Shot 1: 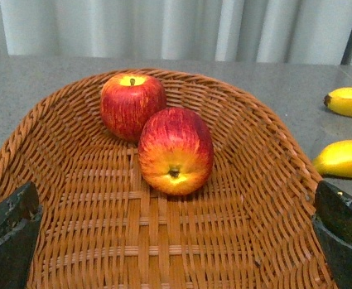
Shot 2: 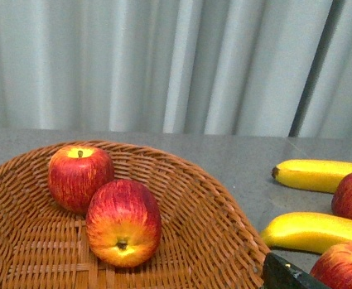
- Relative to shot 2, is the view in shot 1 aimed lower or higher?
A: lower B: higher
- A: lower
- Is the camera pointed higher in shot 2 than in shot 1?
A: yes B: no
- A: yes
